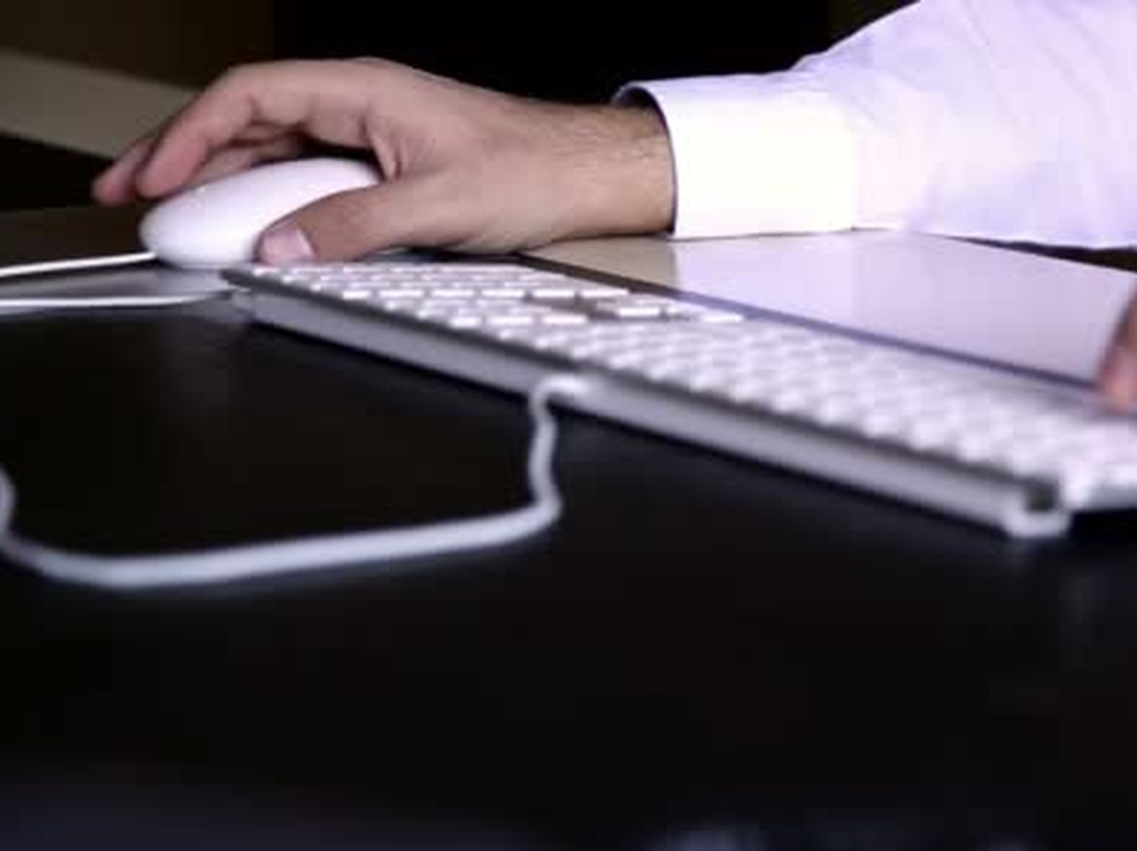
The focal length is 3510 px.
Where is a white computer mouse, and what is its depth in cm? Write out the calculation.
Pixel: (243, 209)
Opposite edges: (145, 246), (367, 165)
Span in pixels = √((367 − 145)² + (246 − 165)²) = 236 px
Real span ≈ 8.0 cm
Distance = focal length × real span ÷ span in pixels = 3510 × 8.0 ÷ 236 = 119.0 cm
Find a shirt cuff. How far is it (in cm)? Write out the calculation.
Pixel: (754, 154)
Opposite edges: (619, 99), (855, 197)
Span in pixels = √((855 − 619)² + (197 − 99)²) = 256 px
Real span ≈ 9.5 cm
Distance = focal length × real span ÷ span in pixels = 3510 × 9.5 ÷ 256 = 130.3 cm
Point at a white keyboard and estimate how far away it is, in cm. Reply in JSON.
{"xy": [780, 393], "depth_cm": 91.7}
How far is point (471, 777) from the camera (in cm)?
71.0
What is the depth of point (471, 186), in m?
1.20
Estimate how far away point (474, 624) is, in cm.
78.5
